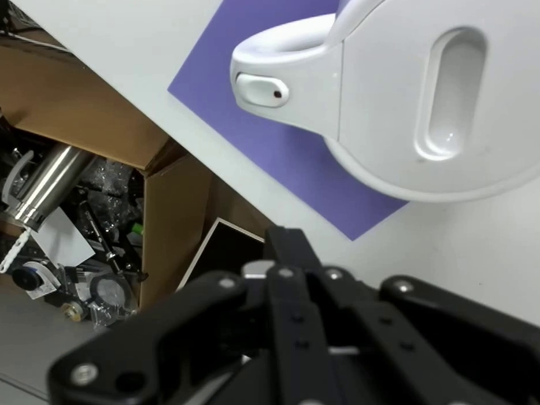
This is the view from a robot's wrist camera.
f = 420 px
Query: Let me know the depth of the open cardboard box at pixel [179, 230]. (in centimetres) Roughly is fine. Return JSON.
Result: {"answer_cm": 109}
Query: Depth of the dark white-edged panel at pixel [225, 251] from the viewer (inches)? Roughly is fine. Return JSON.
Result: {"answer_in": 49}
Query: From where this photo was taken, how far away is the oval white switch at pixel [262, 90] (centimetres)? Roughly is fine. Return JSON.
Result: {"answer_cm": 23}
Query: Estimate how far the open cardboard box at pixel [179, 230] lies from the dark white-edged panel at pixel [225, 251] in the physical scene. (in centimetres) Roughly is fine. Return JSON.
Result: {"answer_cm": 22}
